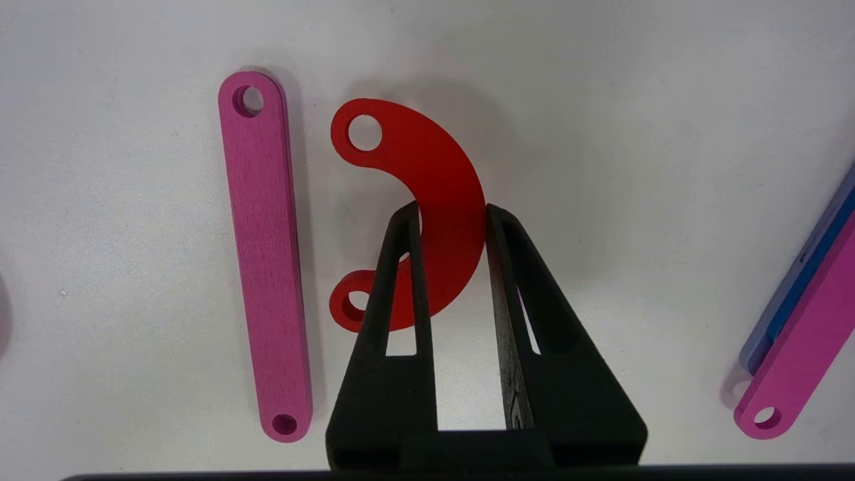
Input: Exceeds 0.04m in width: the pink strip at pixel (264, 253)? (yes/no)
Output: No.
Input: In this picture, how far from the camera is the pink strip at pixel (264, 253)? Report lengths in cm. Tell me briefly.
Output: The estimated depth of the pink strip at pixel (264, 253) from the camera is 14.0cm.
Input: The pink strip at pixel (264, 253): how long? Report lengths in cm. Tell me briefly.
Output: The overall length of the pink strip at pixel (264, 253) works out to 12.8cm.
